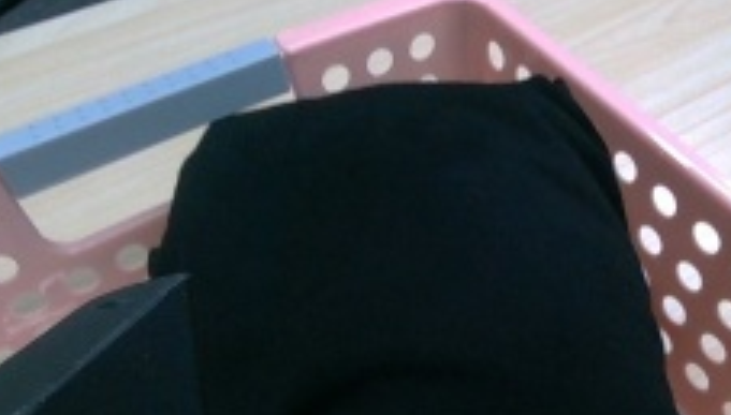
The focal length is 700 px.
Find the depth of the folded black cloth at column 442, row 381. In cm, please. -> 13.5
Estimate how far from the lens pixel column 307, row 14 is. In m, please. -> 0.373
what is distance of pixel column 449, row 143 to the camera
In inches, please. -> 6.8
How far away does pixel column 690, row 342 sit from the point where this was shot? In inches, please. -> 7.2
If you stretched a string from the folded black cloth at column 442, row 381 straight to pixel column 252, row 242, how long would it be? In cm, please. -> 6.2
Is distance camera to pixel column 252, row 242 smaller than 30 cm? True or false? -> True
